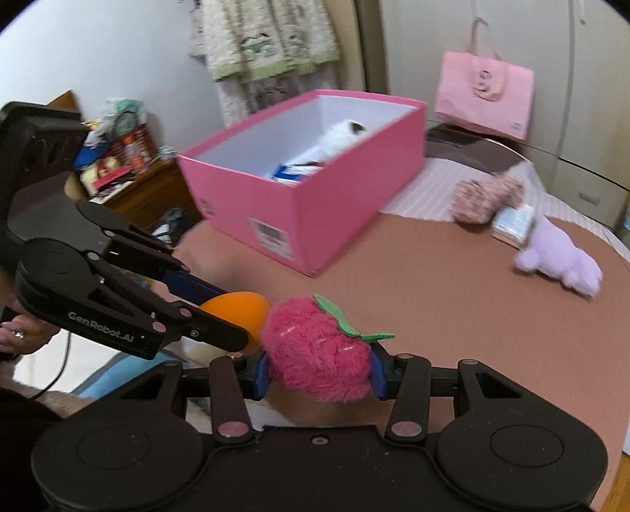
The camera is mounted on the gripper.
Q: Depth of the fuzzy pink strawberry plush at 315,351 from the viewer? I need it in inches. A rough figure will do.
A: 5 inches from the camera.
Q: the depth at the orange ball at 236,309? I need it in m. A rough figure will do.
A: 0.19 metres from the camera.
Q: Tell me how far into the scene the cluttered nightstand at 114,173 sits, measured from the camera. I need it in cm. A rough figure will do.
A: It's 99 centimetres away.
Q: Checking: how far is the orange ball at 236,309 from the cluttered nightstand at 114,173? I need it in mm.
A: 1251 millimetres
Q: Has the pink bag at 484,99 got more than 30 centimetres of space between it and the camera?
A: yes
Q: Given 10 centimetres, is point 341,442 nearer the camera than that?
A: yes
